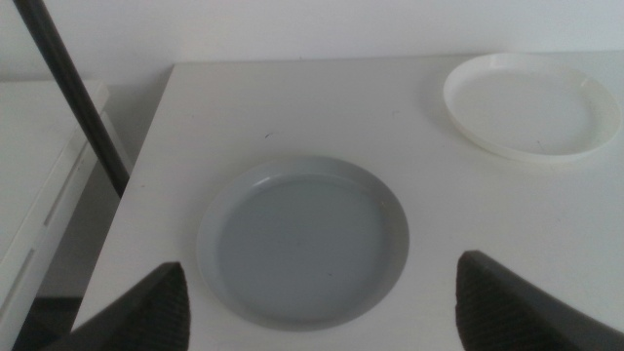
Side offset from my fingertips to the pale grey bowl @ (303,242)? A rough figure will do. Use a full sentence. The sideways correction needed to align the end effector with the pale grey bowl @ (303,242) is 1 cm left.
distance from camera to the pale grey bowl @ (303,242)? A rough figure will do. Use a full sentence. The pale grey bowl @ (303,242) lies at roughly 41 cm from the camera.
